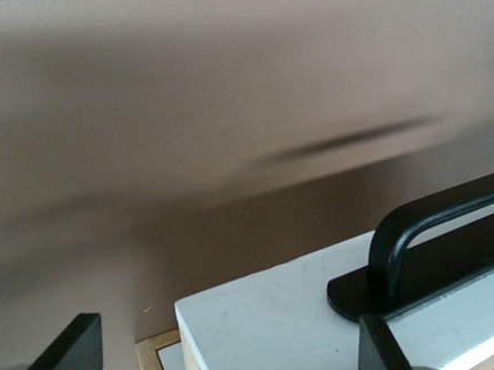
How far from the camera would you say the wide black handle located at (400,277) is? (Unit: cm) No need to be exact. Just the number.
20
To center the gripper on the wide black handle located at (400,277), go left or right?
right
